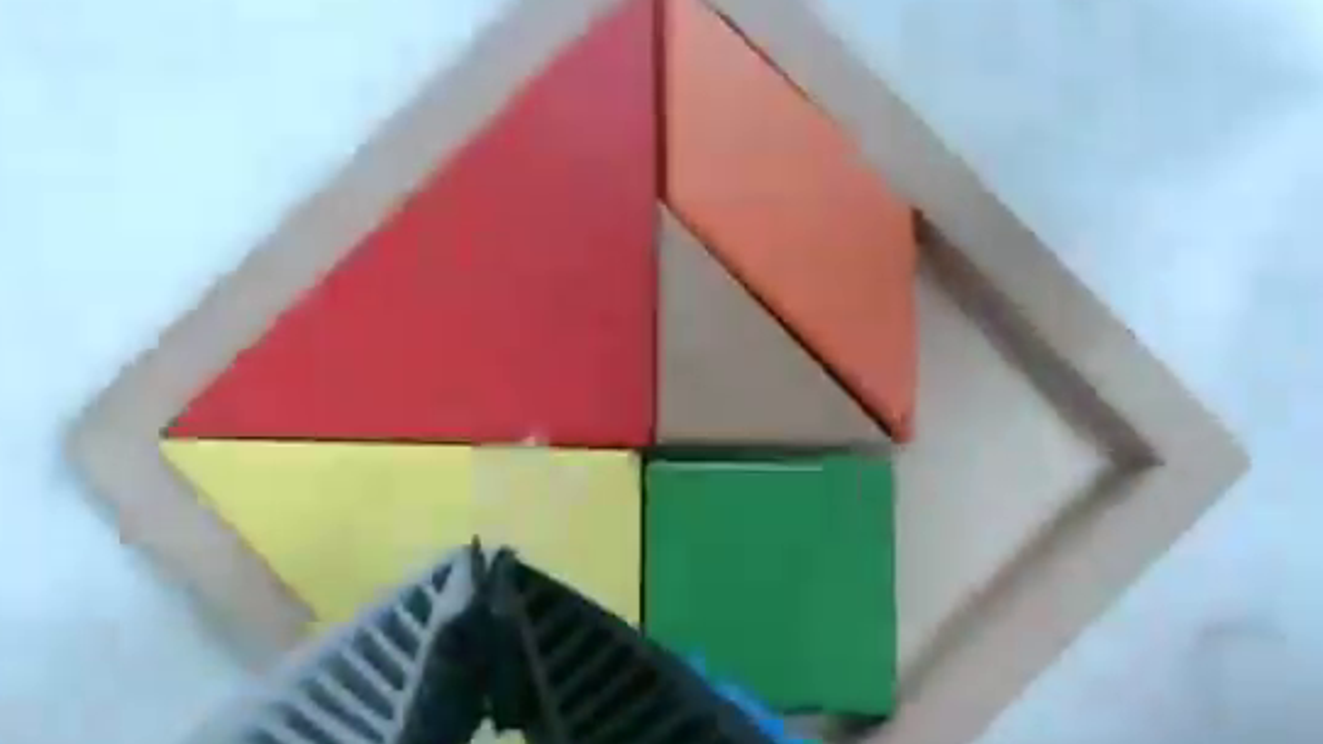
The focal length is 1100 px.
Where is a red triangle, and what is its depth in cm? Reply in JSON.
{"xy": [477, 279], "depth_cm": 15.1}
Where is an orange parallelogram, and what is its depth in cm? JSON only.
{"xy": [794, 196], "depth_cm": 15.1}
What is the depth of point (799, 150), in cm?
15.2
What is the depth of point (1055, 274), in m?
0.153
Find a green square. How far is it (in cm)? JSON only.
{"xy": [770, 569], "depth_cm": 14.9}
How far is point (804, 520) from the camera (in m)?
0.150
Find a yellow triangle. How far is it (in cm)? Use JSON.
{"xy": [379, 511], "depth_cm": 15.0}
